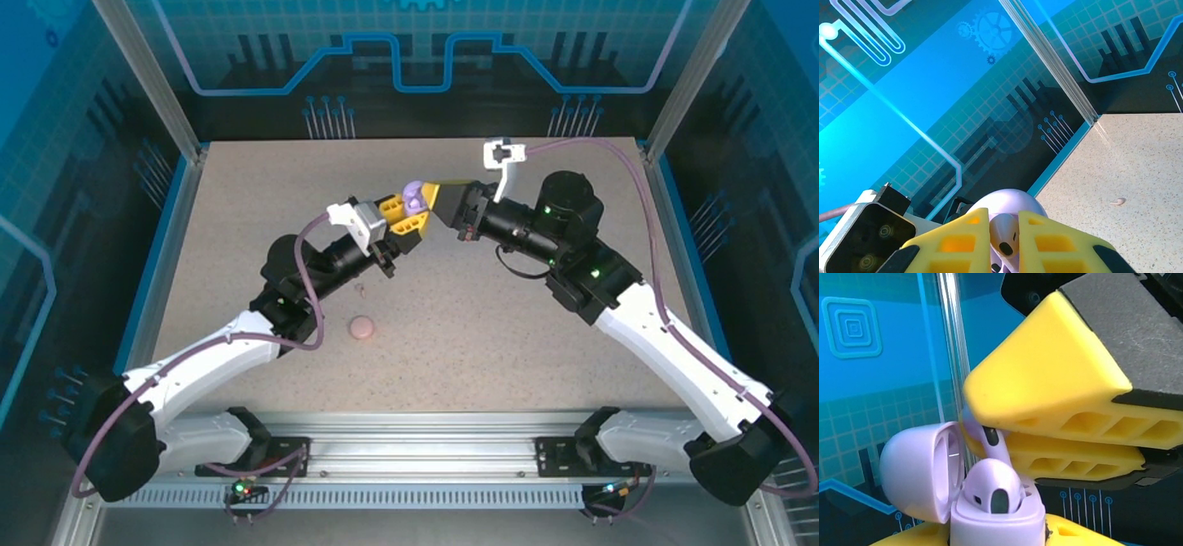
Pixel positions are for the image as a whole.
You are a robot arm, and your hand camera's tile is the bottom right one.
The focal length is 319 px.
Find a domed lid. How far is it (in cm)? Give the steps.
Position in the image: (916, 475)
Endpoints: (921, 426), (921, 519)
Span in pixels = 519 − 426 = 93 px
Physical span ≈ 2.0 cm
Distance = focal length × physical span ÷ span in pixels = 319 × 2.0 ÷ 93 = 6.9 cm
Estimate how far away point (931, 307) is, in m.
0.796
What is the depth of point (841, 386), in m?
0.604
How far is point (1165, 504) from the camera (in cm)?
65.4
